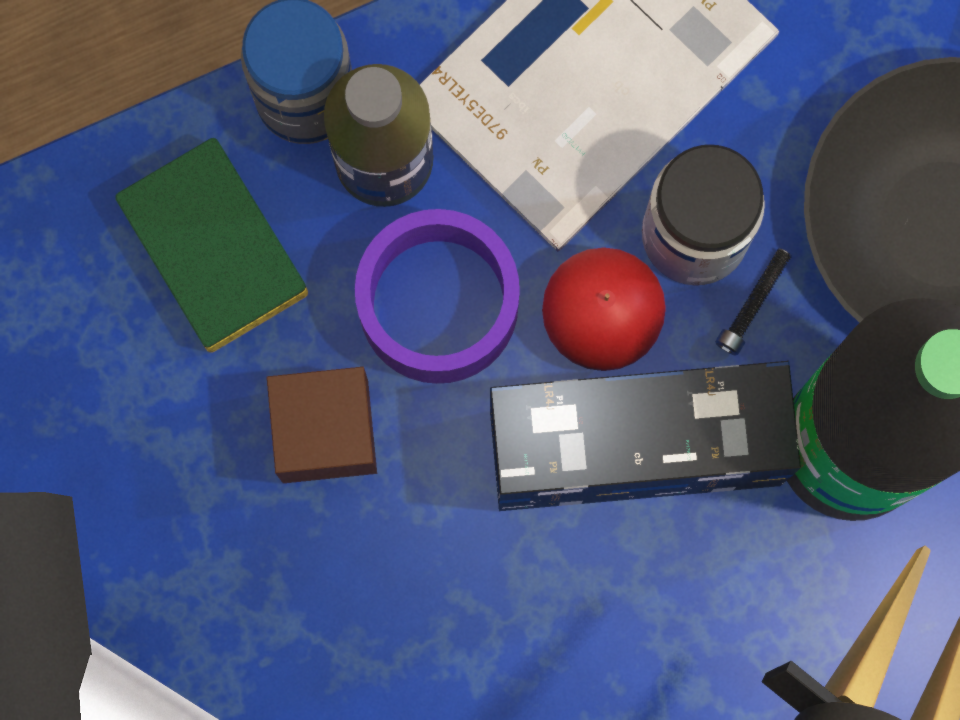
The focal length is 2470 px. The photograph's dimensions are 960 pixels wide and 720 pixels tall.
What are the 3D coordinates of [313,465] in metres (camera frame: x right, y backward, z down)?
(-0.093, -1.375, 0.059)

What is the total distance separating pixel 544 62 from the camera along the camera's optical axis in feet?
4.78

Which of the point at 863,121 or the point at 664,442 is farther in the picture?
the point at 863,121

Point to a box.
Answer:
(644,435)

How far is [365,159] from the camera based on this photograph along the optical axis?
135.1cm

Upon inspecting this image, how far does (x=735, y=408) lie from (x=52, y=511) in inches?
23.47

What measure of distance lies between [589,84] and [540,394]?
21.7 centimetres

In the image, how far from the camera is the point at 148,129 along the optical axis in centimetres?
146.1

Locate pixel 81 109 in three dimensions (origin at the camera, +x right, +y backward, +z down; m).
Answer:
(-0.382, -2.364, -0.240)

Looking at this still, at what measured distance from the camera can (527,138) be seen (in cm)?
145.0

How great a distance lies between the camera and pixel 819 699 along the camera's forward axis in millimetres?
1039

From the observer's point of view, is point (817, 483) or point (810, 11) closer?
point (817, 483)

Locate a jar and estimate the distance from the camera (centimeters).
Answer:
[702, 214], 134.7 centimeters

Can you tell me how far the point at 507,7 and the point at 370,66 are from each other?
0.14 m

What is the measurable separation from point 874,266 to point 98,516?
18.67 inches

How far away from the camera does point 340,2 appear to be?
2381mm

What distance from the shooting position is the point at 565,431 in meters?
1.34

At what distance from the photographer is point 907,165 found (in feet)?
4.77
